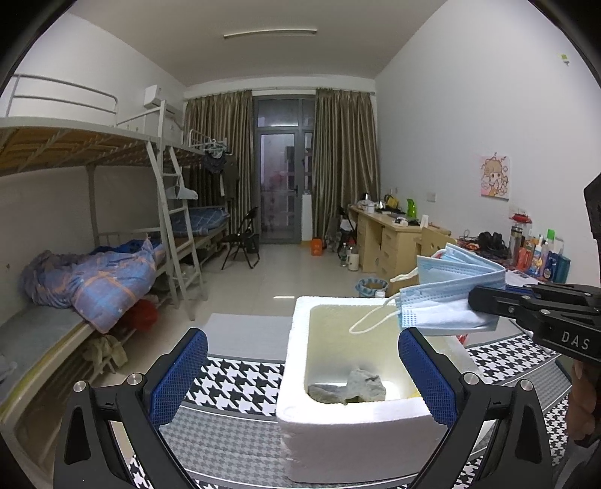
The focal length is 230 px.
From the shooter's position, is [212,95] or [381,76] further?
[212,95]

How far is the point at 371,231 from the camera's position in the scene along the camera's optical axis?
8.326 ft

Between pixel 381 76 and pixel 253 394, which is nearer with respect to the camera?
pixel 253 394

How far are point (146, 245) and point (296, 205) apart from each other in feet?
9.437

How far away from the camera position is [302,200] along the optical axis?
12.459ft

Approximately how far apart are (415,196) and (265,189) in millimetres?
2431

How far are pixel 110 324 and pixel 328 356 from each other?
3.851ft

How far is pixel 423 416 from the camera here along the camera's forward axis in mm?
119

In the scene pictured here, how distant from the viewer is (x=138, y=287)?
1081 millimetres

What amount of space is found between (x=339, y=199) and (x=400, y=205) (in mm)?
1147

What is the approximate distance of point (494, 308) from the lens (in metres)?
0.120

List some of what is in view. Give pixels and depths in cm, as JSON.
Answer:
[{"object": "grey cloth", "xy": [349, 388], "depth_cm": 27.0}, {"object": "houndstooth tablecloth", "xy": [233, 380], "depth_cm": 33.9}, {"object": "box", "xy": [301, 376], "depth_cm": 16.3}]

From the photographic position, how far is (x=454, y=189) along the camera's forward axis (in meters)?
1.653

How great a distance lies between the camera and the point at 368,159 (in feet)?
11.354

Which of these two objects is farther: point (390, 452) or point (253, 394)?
point (253, 394)

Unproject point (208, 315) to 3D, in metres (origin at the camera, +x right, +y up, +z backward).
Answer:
(-0.817, -0.453, -1.852)

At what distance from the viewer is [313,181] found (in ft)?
11.906

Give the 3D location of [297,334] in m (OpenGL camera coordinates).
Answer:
(-0.005, -0.069, -0.216)
